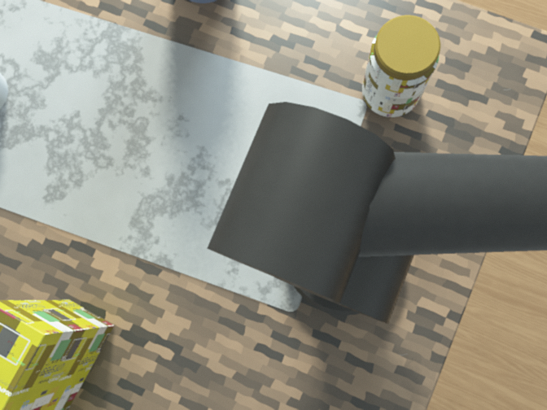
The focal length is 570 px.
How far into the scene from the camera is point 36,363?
46.5 centimetres

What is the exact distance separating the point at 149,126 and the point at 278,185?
35.0cm

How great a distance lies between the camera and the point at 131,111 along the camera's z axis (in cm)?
65.1

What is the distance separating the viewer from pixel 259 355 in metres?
0.598

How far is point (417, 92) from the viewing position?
22.10 inches

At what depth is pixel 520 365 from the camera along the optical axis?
1303 mm

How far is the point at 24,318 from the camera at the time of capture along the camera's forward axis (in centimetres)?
46.7

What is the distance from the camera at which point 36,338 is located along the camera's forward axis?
0.454 meters

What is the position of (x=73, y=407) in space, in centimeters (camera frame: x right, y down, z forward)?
(-21.1, 21.4, 60.2)

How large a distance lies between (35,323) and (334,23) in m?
0.443

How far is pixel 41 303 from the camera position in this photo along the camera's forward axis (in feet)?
1.775

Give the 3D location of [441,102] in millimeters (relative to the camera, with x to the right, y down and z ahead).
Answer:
(185, -112, 629)

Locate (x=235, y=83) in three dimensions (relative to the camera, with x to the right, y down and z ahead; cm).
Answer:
(-4.3, -13.8, 64.8)

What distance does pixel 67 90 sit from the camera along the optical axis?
66.0 centimetres
